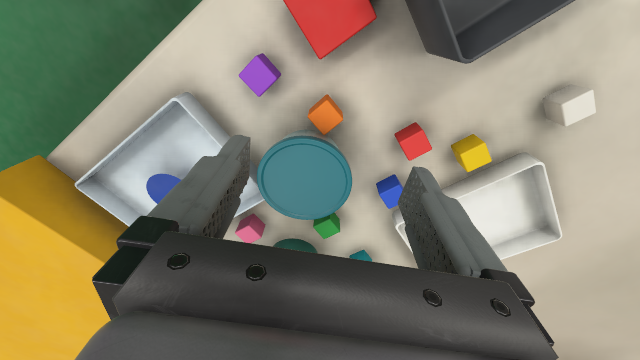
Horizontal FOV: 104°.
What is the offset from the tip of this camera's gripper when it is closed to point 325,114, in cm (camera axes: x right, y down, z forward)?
(0.0, -6.3, 10.9)

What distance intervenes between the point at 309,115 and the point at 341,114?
1.37 inches

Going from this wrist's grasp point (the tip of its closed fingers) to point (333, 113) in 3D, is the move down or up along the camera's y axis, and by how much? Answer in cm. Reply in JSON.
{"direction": "up", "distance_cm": 6.4}

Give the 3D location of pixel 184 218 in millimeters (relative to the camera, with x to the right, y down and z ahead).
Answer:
(-44, 13, 83)

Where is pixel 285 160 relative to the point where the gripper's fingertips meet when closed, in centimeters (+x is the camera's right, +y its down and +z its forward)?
(-4.1, -1.5, 11.0)

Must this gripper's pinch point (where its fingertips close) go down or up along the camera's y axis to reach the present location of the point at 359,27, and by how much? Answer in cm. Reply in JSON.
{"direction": "up", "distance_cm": 12.8}

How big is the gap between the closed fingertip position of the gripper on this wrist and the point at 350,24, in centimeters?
14.7

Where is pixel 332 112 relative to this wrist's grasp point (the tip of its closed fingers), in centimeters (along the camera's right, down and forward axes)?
(0.8, -6.5, 10.8)

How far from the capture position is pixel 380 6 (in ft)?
0.774

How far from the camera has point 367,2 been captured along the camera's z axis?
21.0 cm

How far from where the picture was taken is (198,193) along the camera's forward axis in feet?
0.306

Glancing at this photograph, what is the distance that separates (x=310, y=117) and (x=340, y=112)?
3.4cm

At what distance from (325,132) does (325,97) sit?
36mm

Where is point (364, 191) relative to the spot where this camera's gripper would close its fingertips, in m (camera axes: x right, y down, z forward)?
(0.055, 0.021, 0.191)

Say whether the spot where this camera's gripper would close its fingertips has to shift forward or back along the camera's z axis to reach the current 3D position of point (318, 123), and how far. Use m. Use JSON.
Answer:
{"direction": "forward", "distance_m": 0.114}

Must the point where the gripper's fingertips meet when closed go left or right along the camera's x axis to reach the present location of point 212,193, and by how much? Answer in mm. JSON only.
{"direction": "left", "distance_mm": 46}

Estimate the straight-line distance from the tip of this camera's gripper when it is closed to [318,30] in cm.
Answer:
14.4

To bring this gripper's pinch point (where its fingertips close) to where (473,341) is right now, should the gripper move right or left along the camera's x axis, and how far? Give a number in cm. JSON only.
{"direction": "right", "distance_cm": 2.8}

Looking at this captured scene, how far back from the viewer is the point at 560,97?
10.15 inches

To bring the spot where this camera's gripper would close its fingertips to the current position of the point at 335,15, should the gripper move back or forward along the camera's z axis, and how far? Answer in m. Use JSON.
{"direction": "forward", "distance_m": 0.062}
